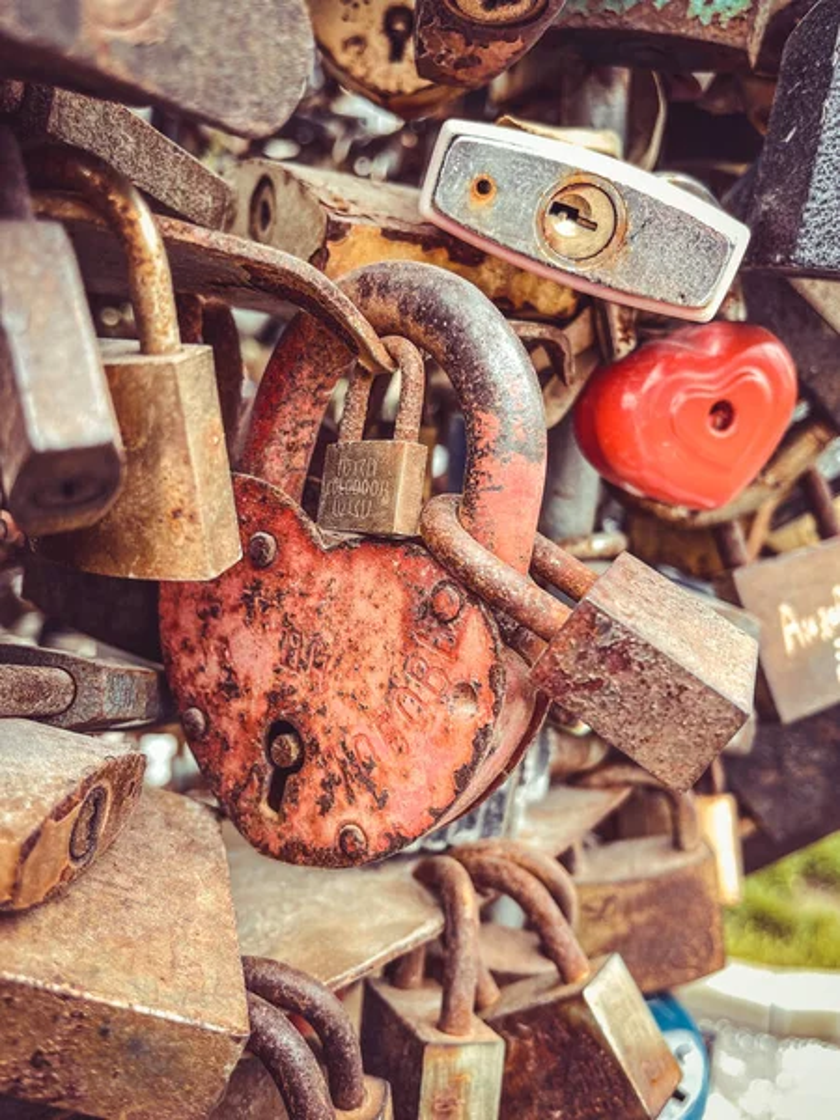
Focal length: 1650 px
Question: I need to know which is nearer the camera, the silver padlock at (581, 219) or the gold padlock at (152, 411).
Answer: gold padlock

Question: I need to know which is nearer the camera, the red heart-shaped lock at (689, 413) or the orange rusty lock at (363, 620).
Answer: orange rusty lock

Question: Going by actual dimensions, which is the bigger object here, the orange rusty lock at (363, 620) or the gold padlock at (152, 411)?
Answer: orange rusty lock

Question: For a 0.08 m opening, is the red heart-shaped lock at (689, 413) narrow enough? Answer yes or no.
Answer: yes

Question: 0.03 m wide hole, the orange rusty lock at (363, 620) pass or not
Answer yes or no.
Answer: no

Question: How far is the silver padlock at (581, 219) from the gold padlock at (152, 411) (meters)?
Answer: 0.120

